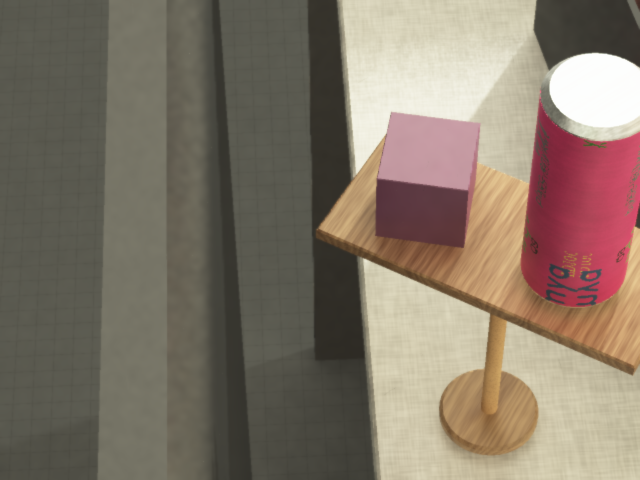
Between the can at (583, 181) and point (305, 40), the one that lies farther from the camera is point (305, 40).
As the crow flies, the block at (426, 179) to the can at (583, 181) is 10.0 centimetres.
In the real scene, point (579, 137) and point (259, 470) are separated by 135.9 centimetres, point to point.
